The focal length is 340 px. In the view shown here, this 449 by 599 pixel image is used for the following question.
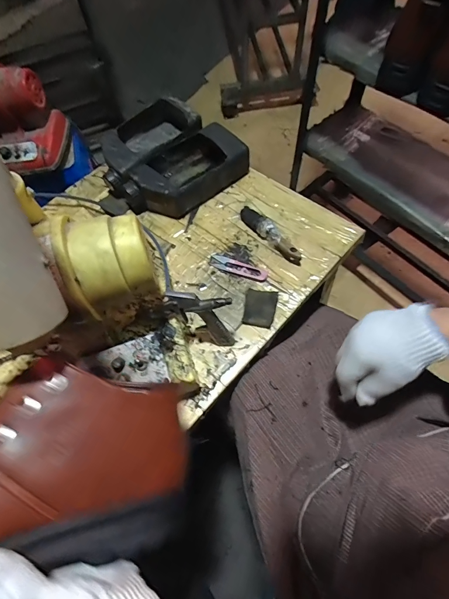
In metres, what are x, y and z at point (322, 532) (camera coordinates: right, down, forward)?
(0.111, 0.263, 0.385)

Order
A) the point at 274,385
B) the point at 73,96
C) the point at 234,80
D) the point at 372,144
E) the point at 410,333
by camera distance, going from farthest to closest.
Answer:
the point at 234,80 > the point at 73,96 > the point at 372,144 > the point at 274,385 > the point at 410,333

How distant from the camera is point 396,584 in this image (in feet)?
0.840

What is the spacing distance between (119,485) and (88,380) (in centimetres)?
8.4

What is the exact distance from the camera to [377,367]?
1.233ft

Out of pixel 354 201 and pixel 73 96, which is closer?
pixel 354 201

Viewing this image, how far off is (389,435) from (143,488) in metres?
0.344

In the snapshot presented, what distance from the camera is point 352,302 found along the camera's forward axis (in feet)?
3.658

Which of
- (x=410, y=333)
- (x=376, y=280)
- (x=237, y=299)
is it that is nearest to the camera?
(x=410, y=333)

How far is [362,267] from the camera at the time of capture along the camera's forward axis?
43.85 inches

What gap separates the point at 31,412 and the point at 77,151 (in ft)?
3.187

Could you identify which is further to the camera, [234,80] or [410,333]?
[234,80]

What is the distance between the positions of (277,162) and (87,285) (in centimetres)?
137.4

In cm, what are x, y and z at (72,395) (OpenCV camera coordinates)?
(-11.8, 7.4, 26.3)

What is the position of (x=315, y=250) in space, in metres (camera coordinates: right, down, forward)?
(0.153, -0.083, 0.569)

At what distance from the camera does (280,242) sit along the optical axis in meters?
0.562

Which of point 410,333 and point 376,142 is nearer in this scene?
point 410,333

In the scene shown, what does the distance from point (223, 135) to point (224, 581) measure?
0.951 meters

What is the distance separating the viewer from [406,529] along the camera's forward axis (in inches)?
11.64

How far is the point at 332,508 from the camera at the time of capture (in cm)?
39.6

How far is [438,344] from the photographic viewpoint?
34.8 centimetres

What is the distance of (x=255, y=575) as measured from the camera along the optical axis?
30.50 inches

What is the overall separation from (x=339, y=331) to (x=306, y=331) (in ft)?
0.178
